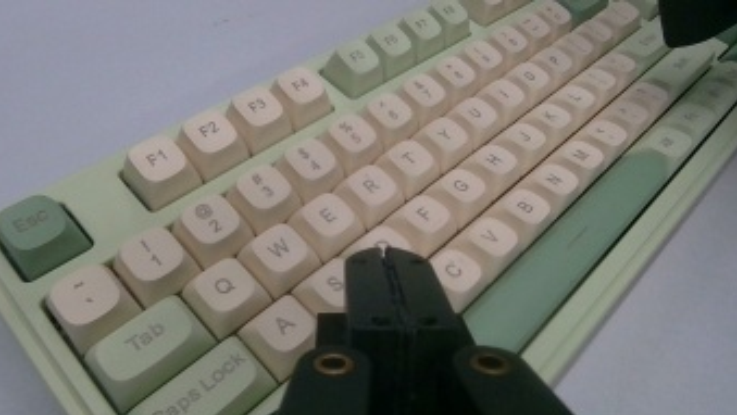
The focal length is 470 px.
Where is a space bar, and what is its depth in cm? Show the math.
Location: (516, 305)
Endpoints: (549, 228), (590, 270)
Size in pixels = √((590 − 549)² + (270 − 228)²) = 59 px
True size ≈ 1.8 cm
Depth = focal length × true size ÷ size in pixels = 470 × 1.8 ÷ 59 = 14.3 cm
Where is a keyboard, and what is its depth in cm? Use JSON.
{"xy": [503, 140], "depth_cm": 17.1}
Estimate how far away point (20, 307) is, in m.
0.121
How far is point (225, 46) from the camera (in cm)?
24.1
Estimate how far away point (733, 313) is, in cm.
17.0
